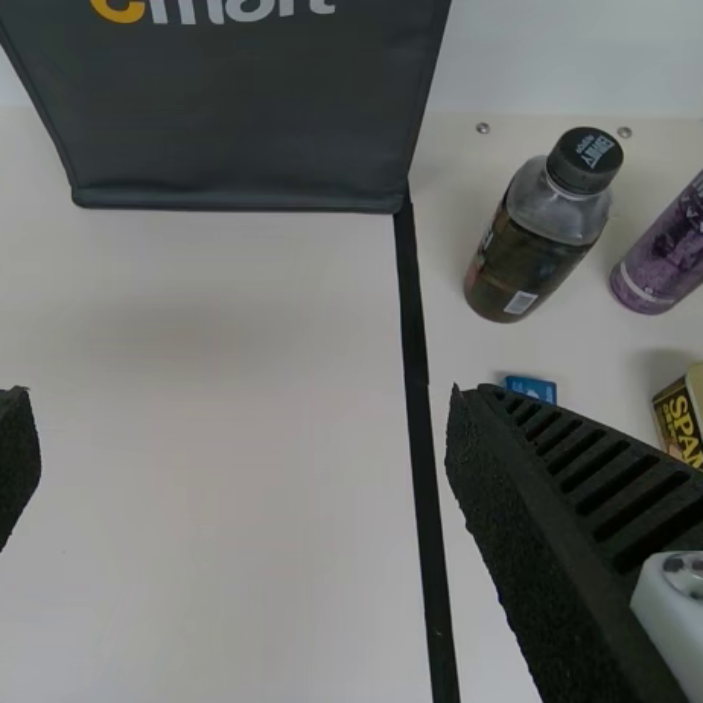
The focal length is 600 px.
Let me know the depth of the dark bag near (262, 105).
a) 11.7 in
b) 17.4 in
b)
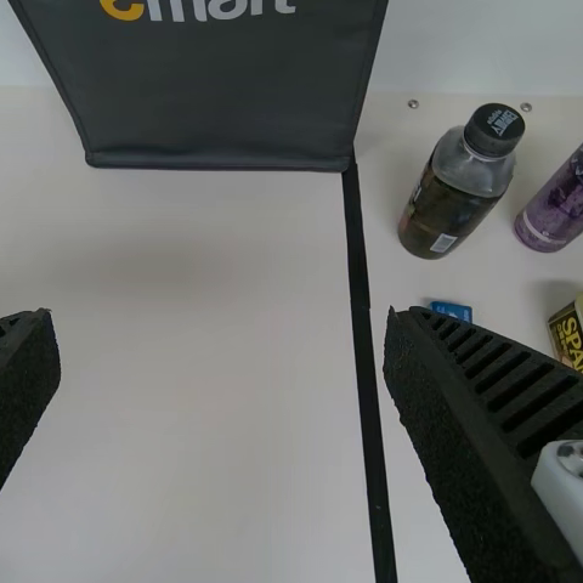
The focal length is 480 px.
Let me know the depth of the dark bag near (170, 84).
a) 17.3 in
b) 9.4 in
a)
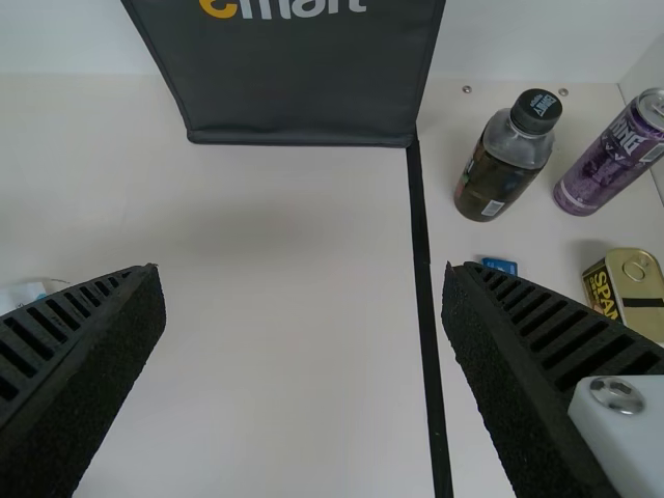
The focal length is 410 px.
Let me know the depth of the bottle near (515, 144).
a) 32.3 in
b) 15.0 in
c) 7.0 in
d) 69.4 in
b)
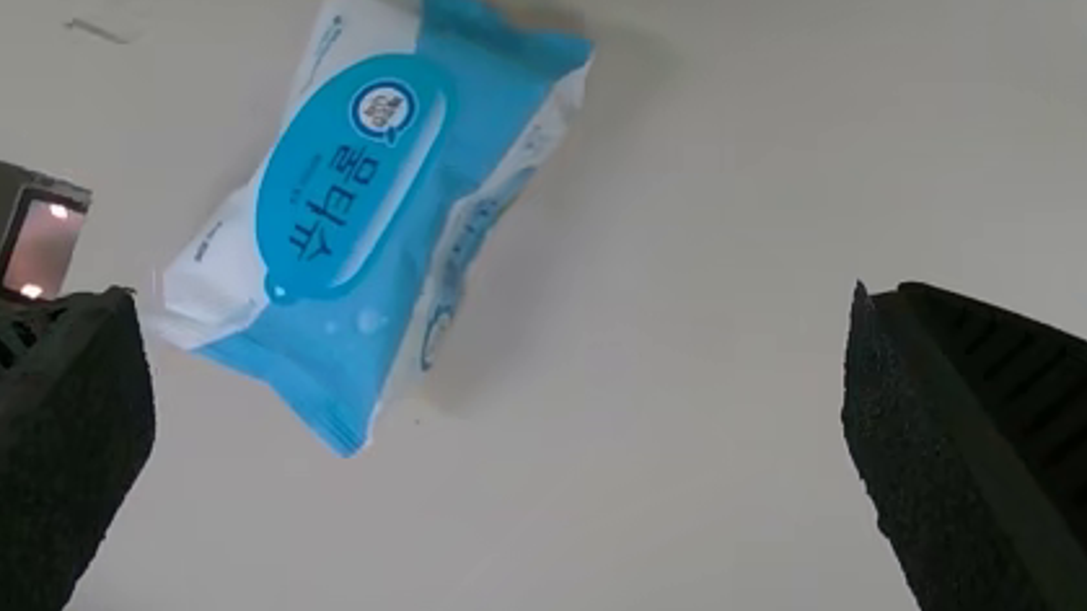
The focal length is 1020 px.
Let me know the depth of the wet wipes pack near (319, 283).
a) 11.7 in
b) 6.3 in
a)
